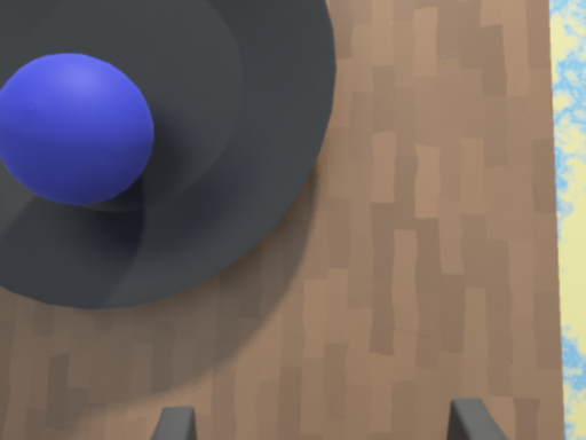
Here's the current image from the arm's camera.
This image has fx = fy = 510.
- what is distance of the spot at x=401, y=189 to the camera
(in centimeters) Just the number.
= 25.0
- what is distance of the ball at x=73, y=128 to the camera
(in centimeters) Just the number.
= 20.1
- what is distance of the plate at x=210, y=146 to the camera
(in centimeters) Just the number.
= 26.0
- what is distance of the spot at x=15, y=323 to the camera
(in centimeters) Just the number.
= 26.4
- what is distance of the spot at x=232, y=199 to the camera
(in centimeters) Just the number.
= 24.6
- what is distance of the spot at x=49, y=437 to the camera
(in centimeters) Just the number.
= 25.5
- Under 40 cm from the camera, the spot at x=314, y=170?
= Yes.
